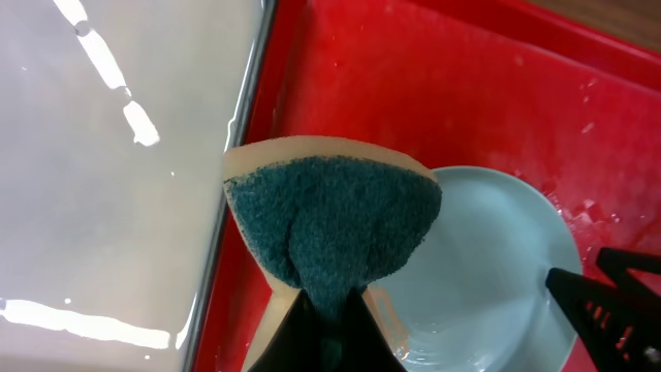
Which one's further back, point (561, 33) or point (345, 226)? point (561, 33)
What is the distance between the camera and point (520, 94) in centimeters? roughly 21.7 cm
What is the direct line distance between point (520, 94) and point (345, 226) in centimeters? roughly 19.3 cm
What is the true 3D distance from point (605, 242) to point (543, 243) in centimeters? roughly 5.4 cm
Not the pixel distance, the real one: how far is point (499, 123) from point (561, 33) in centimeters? roughly 6.6 cm
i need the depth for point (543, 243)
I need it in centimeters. roughly 22.9 cm
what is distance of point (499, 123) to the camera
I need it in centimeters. roughly 21.7 cm
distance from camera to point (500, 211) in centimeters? roughly 22.2 cm
